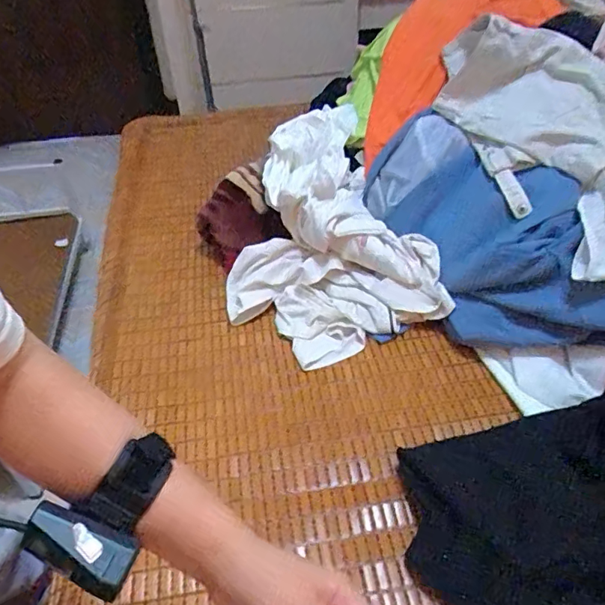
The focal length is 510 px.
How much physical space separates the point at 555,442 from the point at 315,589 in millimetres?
421

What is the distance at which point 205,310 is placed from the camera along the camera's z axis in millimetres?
896

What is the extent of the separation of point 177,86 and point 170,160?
95.3 cm

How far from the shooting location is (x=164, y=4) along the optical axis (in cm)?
188.8

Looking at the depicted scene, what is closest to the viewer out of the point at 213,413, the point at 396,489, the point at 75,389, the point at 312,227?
the point at 75,389

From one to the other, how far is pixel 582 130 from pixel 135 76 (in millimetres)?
1922

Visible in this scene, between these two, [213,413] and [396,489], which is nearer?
[396,489]

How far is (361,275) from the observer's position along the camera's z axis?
33.92 inches

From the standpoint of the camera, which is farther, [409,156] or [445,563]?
[409,156]

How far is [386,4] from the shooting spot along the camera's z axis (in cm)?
165.7

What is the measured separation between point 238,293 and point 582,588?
60.8 cm

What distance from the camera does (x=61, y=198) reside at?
198.7 cm

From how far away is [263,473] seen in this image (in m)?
0.66

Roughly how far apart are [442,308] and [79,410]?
0.61 meters

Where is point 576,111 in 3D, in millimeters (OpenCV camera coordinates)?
(413, -288, 767)

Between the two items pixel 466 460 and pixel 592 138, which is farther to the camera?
pixel 592 138

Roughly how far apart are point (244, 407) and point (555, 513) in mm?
410

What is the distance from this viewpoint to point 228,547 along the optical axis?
33.0 centimetres

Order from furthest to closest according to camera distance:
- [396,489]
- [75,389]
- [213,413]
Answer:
[213,413] > [396,489] > [75,389]

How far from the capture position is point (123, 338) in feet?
2.74

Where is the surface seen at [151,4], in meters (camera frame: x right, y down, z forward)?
(-0.593, -1.173, 2.002)

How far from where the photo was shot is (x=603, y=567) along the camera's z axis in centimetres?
54.2

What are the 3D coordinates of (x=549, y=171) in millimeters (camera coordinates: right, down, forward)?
(371, -196, 764)
